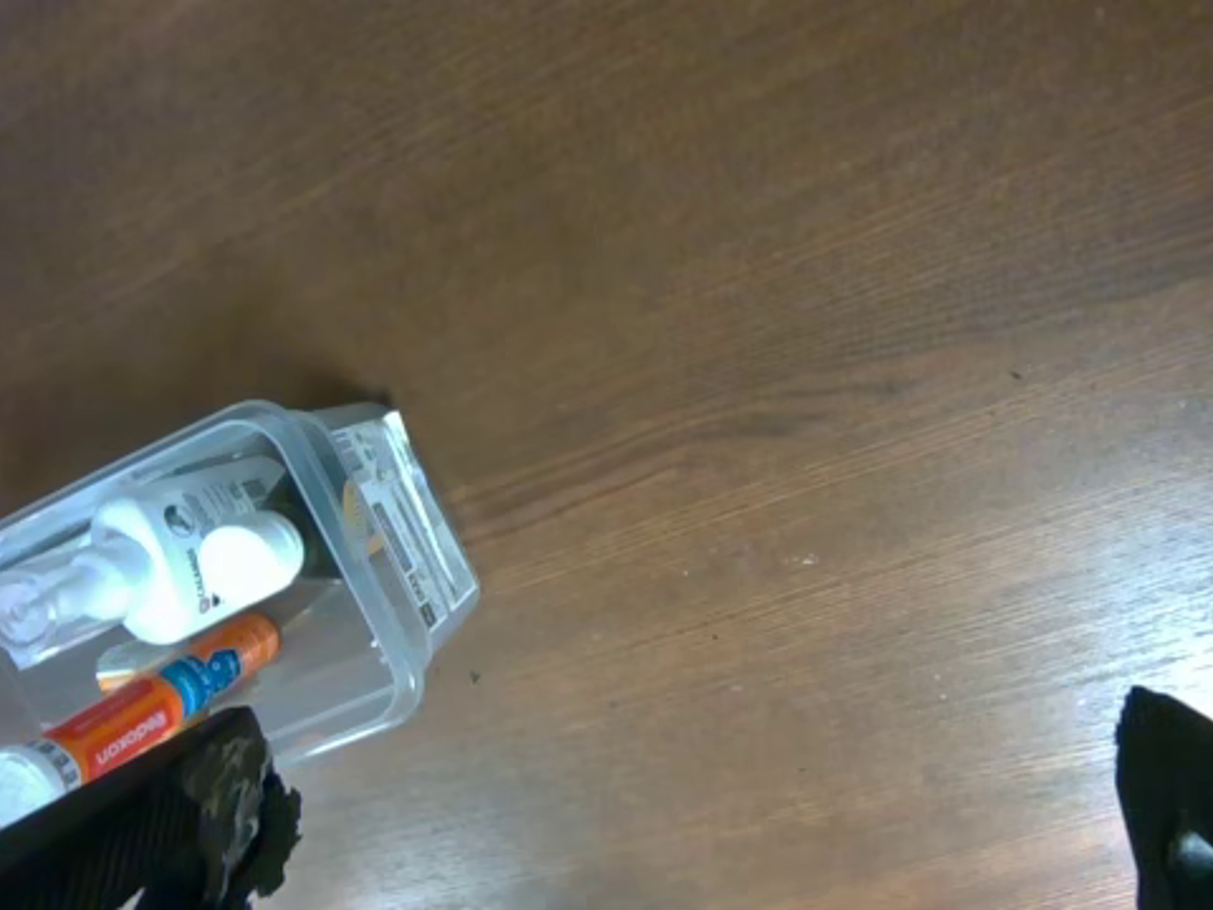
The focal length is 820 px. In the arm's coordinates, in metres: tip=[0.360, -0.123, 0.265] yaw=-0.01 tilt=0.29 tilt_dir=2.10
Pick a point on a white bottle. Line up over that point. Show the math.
White bottle: at (130, 580)
Spot straight below the gripper: (759, 422)
Offset right in the picture ≈ -0.225 m
Offset up in the picture ≈ -0.050 m
Picture right, in the arm's axes = (cos(yaw), sin(yaw)) = (cos(-0.01), sin(-0.01)) = (1.000, -0.010)
Picture up, in the arm's axes = (-sin(yaw), cos(yaw)) = (0.010, 1.000)
Move = offset right * picture right + offset up * picture up = -0.225 * (1.000, -0.010) + (-0.050) * (0.010, 1.000) = (-0.226, -0.048) m
New position = tip + move = (0.360, -0.123) + (-0.226, -0.048) = (0.134, -0.171) m
Distance to move = sqrt((-0.226)^2 + (-0.048)^2) = 0.231 m
Lined up before the move (within 0.02 m)? 0.231 >= 0.02, so no
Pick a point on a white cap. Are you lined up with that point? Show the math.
White cap: at (253, 552)
Spot straight below the gripper: (759, 422)
Offset right in the picture ≈ -0.170 m
Offset up in the picture ≈ -0.036 m
Picture right, in the arm's axes = (cos(yaw), sin(yaw)) = (cos(-0.01), sin(-0.01)) = (1.000, -0.010)
Picture up, in the arm's axes = (-sin(yaw), cos(yaw)) = (0.010, 1.000)
Move = offset right * picture right + offset up * picture up = -0.170 * (1.000, -0.010) + (-0.036) * (0.010, 1.000) = (-0.170, -0.034) m
New position = tip + move = (0.360, -0.123) + (-0.170, -0.034) = (0.190, -0.157) m
Distance to move = sqrt((-0.170)^2 + (-0.034)^2) = 0.173 m
Lined up (within 0.02 m)? 0.173 >= 0.02, so no
